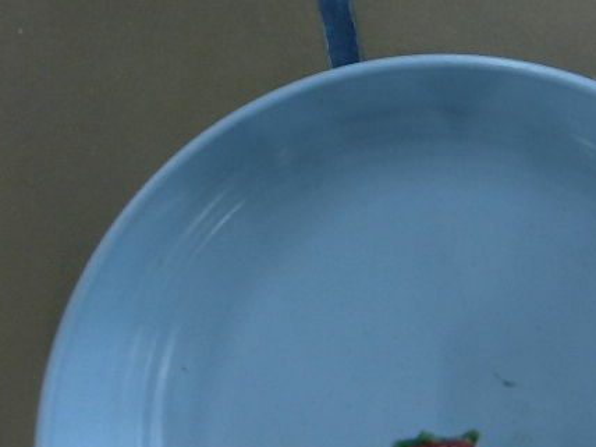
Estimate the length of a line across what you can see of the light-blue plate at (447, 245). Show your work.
True size ≈ 9.7 cm
Edges: (435, 56), (435, 430)
Apparent size = 430 - 56 = 374 px
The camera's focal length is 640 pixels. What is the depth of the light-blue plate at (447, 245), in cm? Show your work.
Distance = focal length × true size / apparent size = 640 × 9.7 / 374 = 16.6 cm
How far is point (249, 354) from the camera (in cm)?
17.6
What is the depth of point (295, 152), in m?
0.167
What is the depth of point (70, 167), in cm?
19.2
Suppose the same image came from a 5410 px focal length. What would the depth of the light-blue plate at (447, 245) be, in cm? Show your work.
Distance = focal length × true size / apparent size = 5410 × 9.7 / 374 = 140.3 cm
